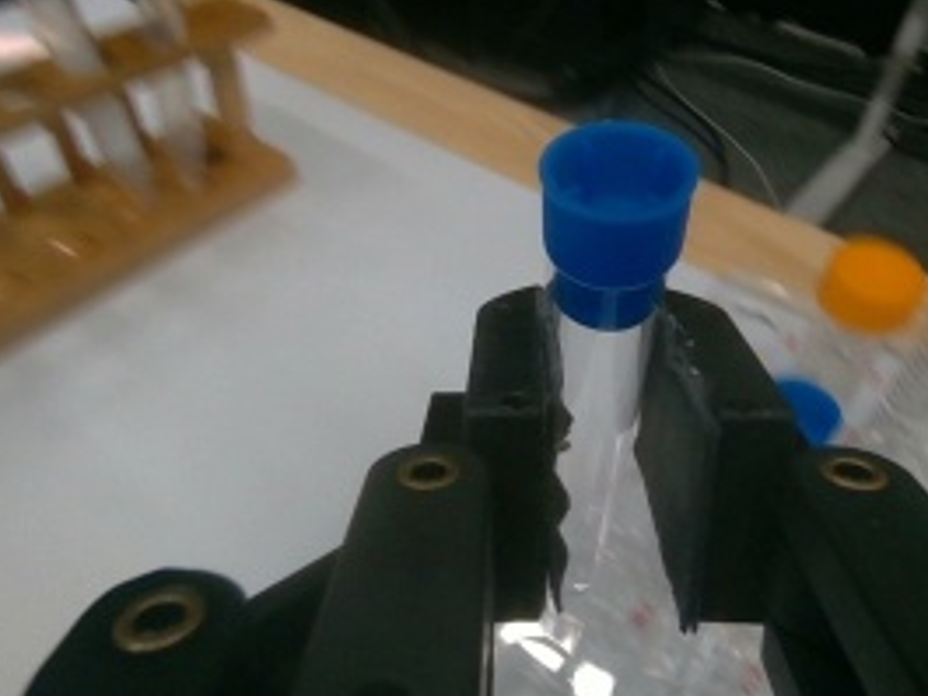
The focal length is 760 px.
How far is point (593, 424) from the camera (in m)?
0.09
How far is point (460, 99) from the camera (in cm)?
48.8
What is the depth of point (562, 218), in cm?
6.9
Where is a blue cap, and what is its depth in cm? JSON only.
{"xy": [618, 166], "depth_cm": 7.0}
